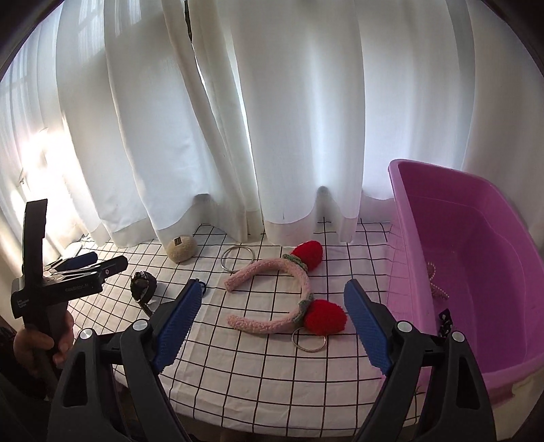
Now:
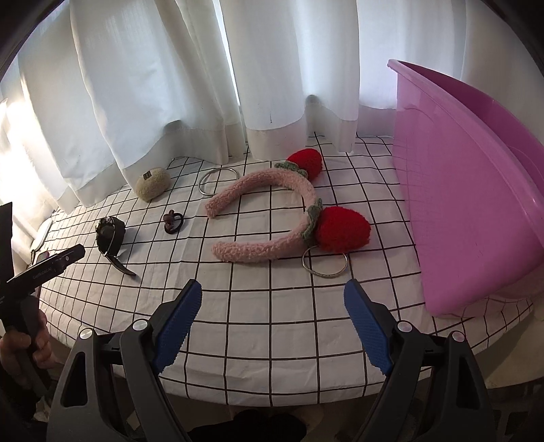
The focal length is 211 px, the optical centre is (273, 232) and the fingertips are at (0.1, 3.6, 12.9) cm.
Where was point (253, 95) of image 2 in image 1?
[269, 195]
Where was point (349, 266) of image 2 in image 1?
[326, 345]
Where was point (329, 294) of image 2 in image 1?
[307, 364]
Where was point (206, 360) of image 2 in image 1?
[212, 395]
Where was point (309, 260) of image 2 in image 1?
[297, 337]
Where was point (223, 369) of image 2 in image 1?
[223, 402]
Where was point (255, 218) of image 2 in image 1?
[262, 298]
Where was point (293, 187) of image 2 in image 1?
[295, 276]
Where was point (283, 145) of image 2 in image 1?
[293, 236]
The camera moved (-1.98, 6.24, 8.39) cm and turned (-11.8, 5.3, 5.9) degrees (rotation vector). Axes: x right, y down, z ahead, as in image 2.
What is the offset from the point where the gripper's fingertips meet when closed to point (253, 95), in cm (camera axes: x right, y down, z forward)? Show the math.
Same point in image 1: (269, 195)
Lens distortion: too large to triangulate
Estimated depth ≈ 25.3 cm
Right of the camera ≈ -2.8 cm
Down from the camera ≈ -19.5 cm
From the fingertips = (right, down, depth) - fingertips = (-2.8, -19.5, 25.3) - (0.1, 3.6, 12.9) = (-2.9, -23.1, 12.4) cm
Between the fingers? no
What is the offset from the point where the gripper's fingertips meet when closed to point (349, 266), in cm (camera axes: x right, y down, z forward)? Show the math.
Same point in image 1: (326, 345)
Lens distortion: too large to triangulate
Estimated depth ≈ 22.6 cm
Right of the camera ≈ 8.7 cm
Down from the camera ≈ 3.9 cm
From the fingertips = (right, down, depth) - fingertips = (8.7, 3.9, 22.6) - (0.1, 3.6, 12.9) = (8.6, 0.3, 9.7) cm
Between the fingers? no
